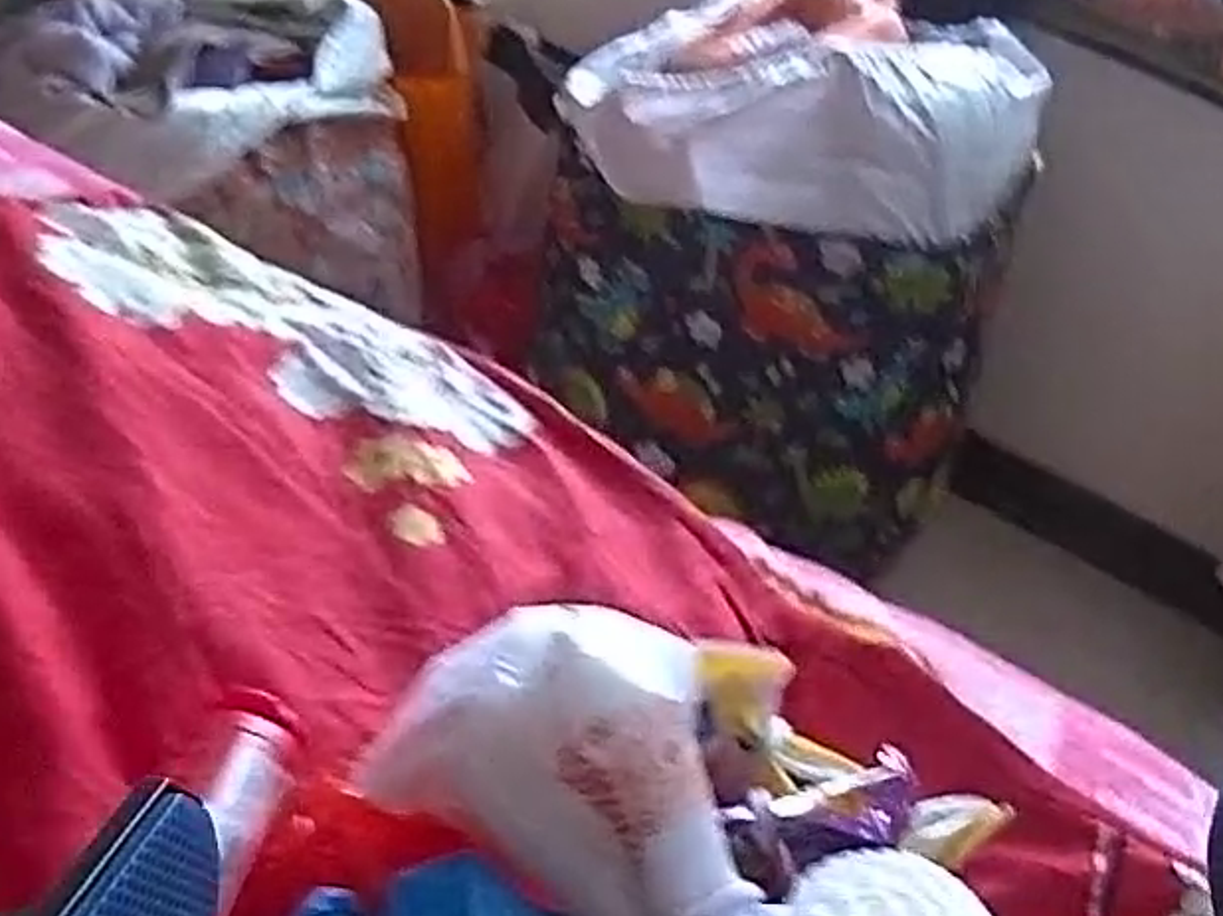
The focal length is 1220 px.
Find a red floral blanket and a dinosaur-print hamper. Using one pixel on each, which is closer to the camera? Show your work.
Red floral blanket: at (66, 475), depth ≈ 38.4 cm
Dinosaur-print hamper: at (792, 376), depth ≈ 125.6 cm
Comparison: 38.4 < 125.6
Closer: red floral blanket
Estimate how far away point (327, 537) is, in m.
0.400
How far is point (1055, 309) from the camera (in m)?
1.539
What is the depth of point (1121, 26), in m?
1.404
